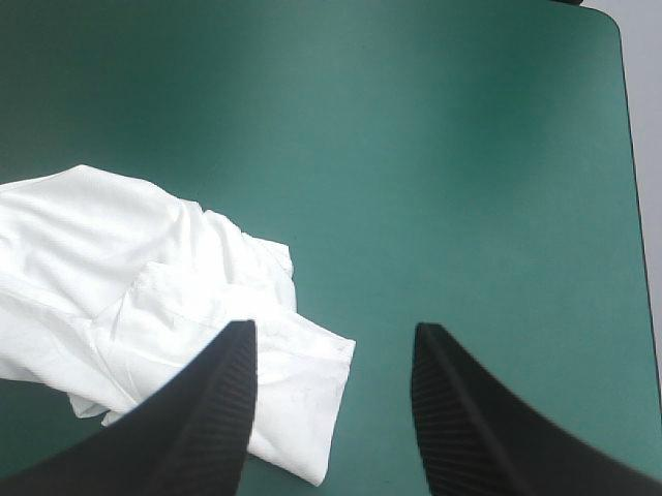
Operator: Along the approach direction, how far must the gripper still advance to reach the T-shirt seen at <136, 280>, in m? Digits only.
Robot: 0.273
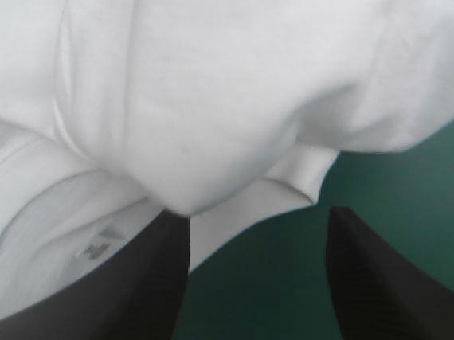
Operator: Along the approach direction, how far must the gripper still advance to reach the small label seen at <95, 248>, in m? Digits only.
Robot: 0.025
